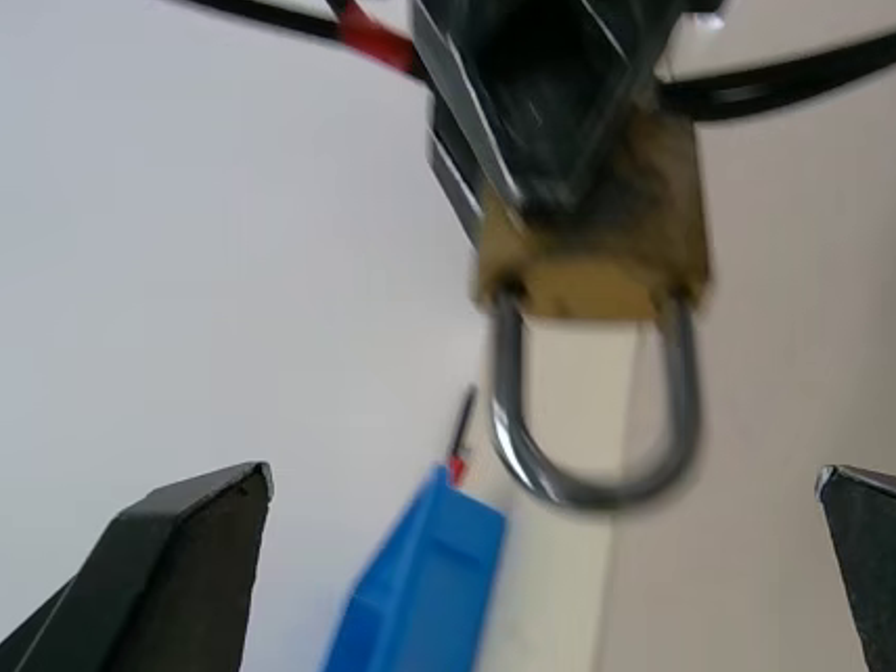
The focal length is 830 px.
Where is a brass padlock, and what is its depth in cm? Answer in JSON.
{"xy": [626, 260], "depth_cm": 8.6}
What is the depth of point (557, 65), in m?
0.09
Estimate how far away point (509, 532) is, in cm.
51.9
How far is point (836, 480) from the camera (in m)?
0.10
